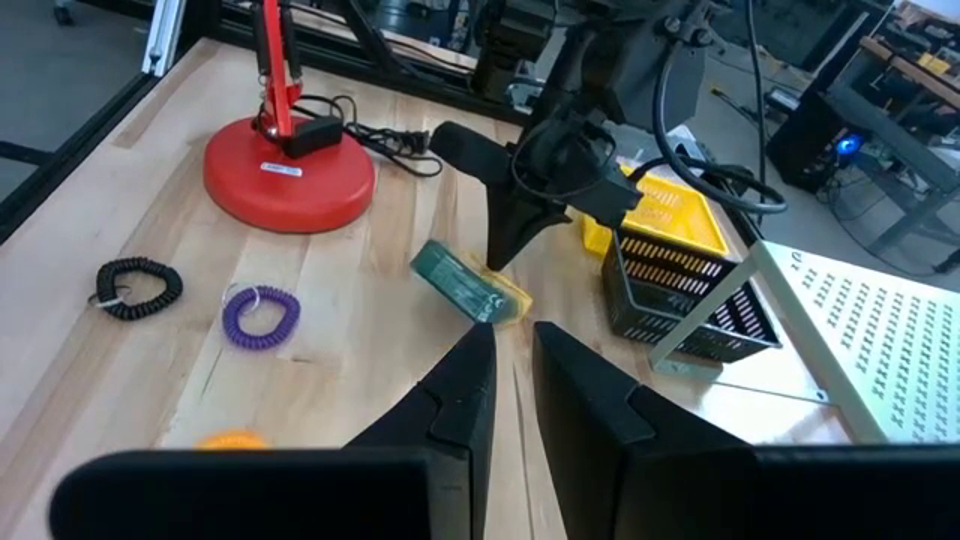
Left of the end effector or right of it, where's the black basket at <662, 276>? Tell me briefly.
Right for the black basket at <662, 276>.
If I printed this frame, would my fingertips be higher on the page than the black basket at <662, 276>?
No.
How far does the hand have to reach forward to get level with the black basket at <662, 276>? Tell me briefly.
Roughly 0.385 metres.
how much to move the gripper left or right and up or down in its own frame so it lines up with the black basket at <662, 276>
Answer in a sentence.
Move the gripper 0.186 metres right and 0.138 metres down.
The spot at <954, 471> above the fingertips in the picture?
No.
